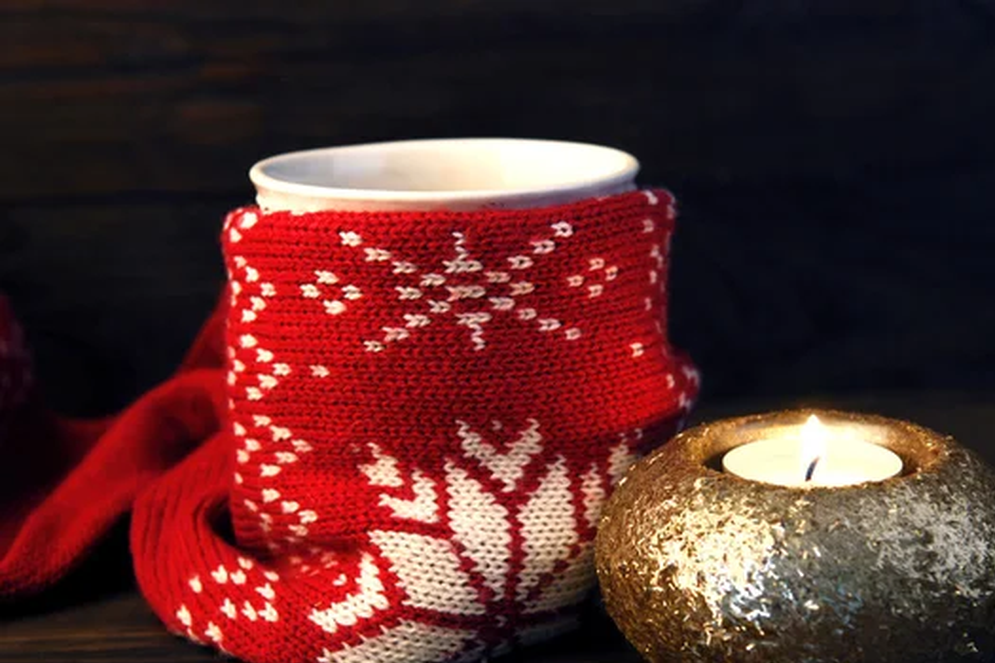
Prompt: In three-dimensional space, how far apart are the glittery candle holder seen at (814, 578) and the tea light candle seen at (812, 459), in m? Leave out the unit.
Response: 0.042

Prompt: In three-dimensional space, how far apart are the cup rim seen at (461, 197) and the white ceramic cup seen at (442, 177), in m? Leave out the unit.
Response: 0.071

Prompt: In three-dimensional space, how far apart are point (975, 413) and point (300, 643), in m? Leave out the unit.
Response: 0.259

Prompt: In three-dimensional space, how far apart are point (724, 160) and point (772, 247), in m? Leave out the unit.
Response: 0.031

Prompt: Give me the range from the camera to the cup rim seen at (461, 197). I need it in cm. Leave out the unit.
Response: 48.8

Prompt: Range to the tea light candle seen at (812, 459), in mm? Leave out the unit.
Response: 478

